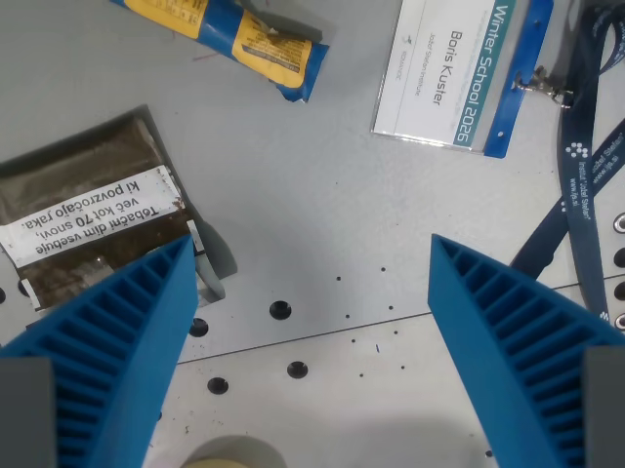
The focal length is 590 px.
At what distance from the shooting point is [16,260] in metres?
0.451

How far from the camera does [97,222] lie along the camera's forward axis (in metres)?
0.443

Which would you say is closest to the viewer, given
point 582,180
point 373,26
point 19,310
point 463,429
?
point 373,26

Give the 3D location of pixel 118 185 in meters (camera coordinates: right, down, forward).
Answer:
(-0.143, -0.040, 0.431)

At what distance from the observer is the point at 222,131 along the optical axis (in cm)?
42.1

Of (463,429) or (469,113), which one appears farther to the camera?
(463,429)

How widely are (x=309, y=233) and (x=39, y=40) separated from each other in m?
0.226

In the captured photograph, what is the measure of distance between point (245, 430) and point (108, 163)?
0.264m

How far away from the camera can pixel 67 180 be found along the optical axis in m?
0.427

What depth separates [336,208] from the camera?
445mm

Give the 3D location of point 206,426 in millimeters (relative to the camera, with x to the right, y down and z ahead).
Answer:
(-97, 166, 528)

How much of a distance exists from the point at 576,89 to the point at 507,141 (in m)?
0.055

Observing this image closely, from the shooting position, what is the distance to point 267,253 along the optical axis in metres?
0.460

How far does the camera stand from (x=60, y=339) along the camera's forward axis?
101mm

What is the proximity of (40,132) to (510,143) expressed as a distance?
33.3 centimetres

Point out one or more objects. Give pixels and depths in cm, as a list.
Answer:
- blue bag [234,34]: 36.3 cm
- dark blue lanyard [586,184]: 43.4 cm
- table [322,175]: 43.5 cm
- name badge [454,74]: 40.5 cm
- dark tobacco pouch [87,196]: 43.3 cm

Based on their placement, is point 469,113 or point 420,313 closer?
point 469,113

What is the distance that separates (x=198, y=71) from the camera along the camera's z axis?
0.404m
